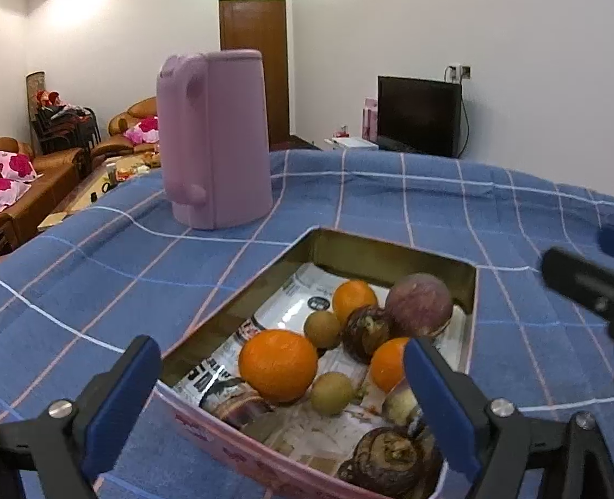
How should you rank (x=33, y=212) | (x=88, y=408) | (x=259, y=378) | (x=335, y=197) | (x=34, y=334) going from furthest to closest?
(x=33, y=212)
(x=335, y=197)
(x=34, y=334)
(x=259, y=378)
(x=88, y=408)

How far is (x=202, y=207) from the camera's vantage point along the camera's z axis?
1.247 ft

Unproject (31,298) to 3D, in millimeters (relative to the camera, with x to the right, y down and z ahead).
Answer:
(-252, 46, 226)

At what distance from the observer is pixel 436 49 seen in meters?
1.624

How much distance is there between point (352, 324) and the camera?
21.0cm

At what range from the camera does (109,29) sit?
2882mm

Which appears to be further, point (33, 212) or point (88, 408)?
point (33, 212)

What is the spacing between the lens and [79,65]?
2.934 metres

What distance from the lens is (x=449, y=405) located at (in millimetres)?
74

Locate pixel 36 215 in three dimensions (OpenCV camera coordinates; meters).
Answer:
(-1.815, -0.234, 1.686)

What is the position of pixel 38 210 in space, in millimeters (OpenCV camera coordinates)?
(-1837, -269, 1727)

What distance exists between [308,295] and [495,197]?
1.104 ft

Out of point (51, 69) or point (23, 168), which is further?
point (51, 69)

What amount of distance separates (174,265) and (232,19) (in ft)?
14.266

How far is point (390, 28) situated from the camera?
1.965m

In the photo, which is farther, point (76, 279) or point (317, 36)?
point (317, 36)

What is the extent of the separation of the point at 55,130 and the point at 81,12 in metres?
1.632

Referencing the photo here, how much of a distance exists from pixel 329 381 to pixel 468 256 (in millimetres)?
249

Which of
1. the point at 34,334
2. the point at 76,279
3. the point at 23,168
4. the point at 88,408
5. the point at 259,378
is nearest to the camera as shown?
the point at 88,408

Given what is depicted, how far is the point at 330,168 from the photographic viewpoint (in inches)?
19.15

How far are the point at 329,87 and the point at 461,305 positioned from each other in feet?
11.018

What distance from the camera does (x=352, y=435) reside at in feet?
0.549
